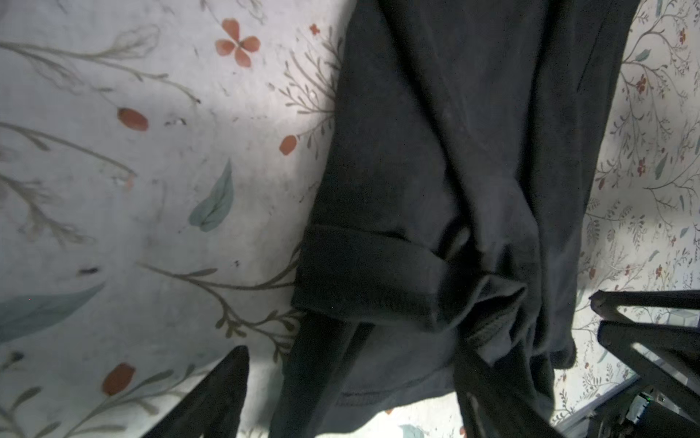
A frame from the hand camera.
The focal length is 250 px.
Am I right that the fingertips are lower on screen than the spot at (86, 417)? no
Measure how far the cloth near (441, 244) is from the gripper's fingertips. 66 mm
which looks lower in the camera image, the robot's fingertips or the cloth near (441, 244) the robot's fingertips
